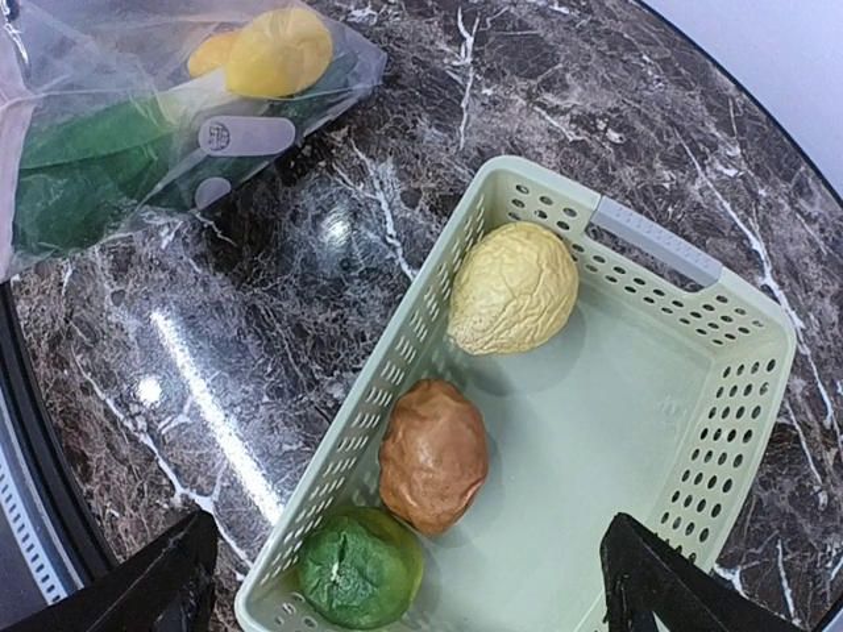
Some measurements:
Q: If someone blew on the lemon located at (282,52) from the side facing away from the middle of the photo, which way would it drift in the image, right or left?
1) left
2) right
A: 2)
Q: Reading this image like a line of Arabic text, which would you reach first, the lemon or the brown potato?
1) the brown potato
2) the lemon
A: 1)
